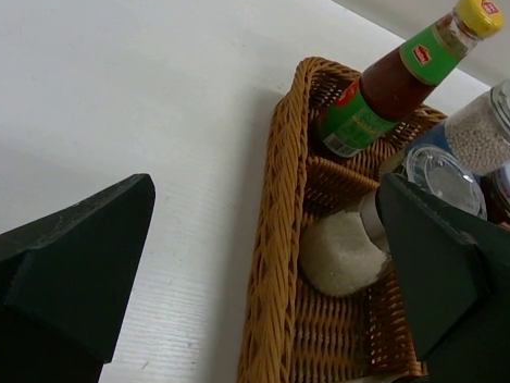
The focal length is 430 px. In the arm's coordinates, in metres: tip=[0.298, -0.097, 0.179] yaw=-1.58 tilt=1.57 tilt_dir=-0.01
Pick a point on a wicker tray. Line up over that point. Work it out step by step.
Wicker tray: pixel (306, 337)
Where the gripper would land: (136, 313)
Offset right in the picture ≈ 0.118 m
Offset up in the picture ≈ -0.001 m
Picture right, in the arm's axes = (cos(yaw), sin(yaw)) = (cos(-1.58), sin(-1.58)) = (-0.009, -1.000)
Picture up, in the arm's axes = (-sin(yaw), cos(yaw)) = (1.000, -0.009)
Move = offset right · picture right + offset up · picture up = 0.118 · (-0.009, -1.000) + (-0.001) · (1.000, -0.009) = (-0.002, -0.118) m
New position = tip + move = (0.298, -0.097) + (-0.002, -0.118) = (0.296, -0.215) m
Distance to move = √((-0.002)² + (-0.118)²) = 0.118 m
Lined up to begin with (within 0.02 m)? 0.118 ≥ 0.02, so no
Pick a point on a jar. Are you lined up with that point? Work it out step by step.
Jar: pixel (505, 124)
Where the gripper would land: (136, 313)
Offset right in the picture ≈ 0.207 m
Offset up in the picture ≈ 0.127 m
Picture right, in the arm's axes = (cos(yaw), sin(yaw)) = (cos(-1.58), sin(-1.58)) = (-0.009, -1.000)
Picture up, in the arm's axes = (-sin(yaw), cos(yaw)) = (1.000, -0.009)
Move = offset right · picture right + offset up · picture up = 0.207 · (-0.009, -1.000) + 0.127 · (1.000, -0.009) = (0.125, -0.208) m
New position = tip + move = (0.298, -0.097) + (0.125, -0.208) = (0.423, -0.305) m
Distance to move = √(0.125² + (-0.208)²) = 0.243 m
Lined up (within 0.02 m)? 0.243 ≥ 0.02, so no
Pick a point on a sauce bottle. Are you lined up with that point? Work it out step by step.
Sauce bottle: pixel (398, 82)
Where the gripper would land: (136, 313)
Offset right in the picture ≈ 0.132 m
Offset up in the picture ≈ 0.156 m
Picture right, in the arm's axes = (cos(yaw), sin(yaw)) = (cos(-1.58), sin(-1.58)) = (-0.009, -1.000)
Picture up, in the arm's axes = (-sin(yaw), cos(yaw)) = (1.000, -0.009)
Move = offset right · picture right + offset up · picture up = 0.132 · (-0.009, -1.000) + 0.156 · (1.000, -0.009) = (0.155, -0.133) m
New position = tip + move = (0.298, -0.097) + (0.155, -0.133) = (0.453, -0.230) m
Distance to move = √(0.155² + (-0.133)²) = 0.204 m
Lined up (within 0.02 m)? 0.204 ≥ 0.02, so no
